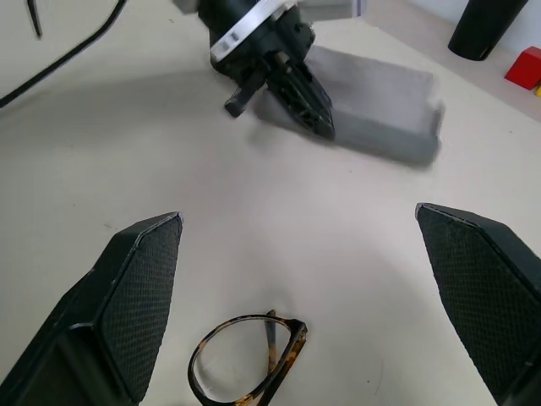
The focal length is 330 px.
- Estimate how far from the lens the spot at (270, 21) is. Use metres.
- 0.238 metres
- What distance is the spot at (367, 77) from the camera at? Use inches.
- 12.9 inches
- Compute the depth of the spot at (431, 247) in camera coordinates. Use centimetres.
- 9.4 centimetres
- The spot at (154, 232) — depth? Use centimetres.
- 8.0 centimetres
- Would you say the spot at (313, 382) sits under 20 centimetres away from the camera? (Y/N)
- Y
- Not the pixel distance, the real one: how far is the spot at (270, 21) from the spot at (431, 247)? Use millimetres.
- 207 millimetres
